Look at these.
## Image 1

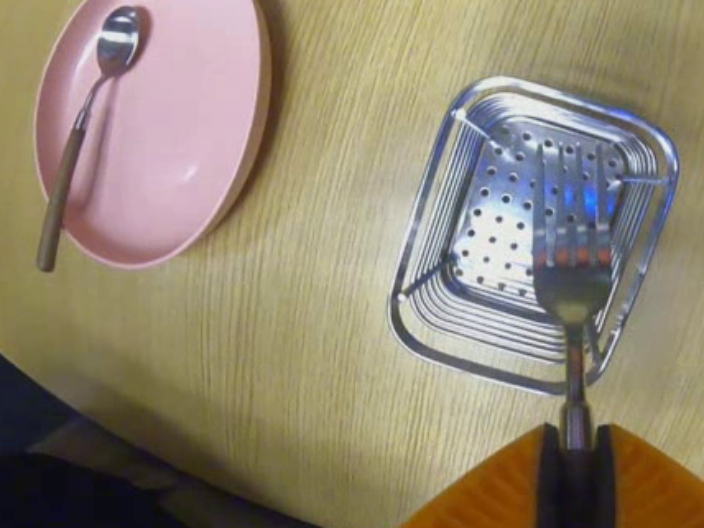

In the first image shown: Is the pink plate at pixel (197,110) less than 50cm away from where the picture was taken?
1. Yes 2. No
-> 1
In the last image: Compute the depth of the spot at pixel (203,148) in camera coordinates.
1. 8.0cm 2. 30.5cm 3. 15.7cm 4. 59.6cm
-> 2
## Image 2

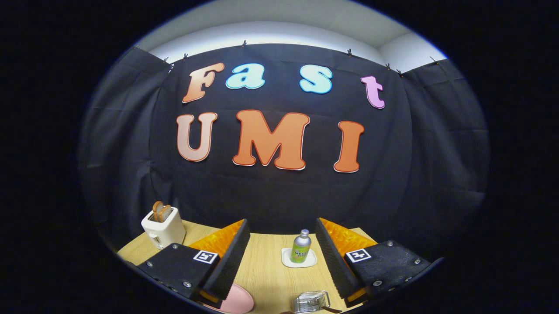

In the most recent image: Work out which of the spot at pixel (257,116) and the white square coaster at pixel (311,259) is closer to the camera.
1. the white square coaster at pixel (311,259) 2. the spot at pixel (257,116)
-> 1
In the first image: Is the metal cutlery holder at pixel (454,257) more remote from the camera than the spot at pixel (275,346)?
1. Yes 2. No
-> 2
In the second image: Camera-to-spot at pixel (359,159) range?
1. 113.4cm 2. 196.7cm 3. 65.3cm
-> 3
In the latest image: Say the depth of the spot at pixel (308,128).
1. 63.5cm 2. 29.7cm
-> 1
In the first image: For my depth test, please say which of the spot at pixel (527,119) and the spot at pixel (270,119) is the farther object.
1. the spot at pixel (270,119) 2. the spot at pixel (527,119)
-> 1
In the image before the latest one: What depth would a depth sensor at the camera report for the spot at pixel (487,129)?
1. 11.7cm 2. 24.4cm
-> 2
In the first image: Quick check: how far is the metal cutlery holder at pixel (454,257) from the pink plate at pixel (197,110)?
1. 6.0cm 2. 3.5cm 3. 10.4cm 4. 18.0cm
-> 4
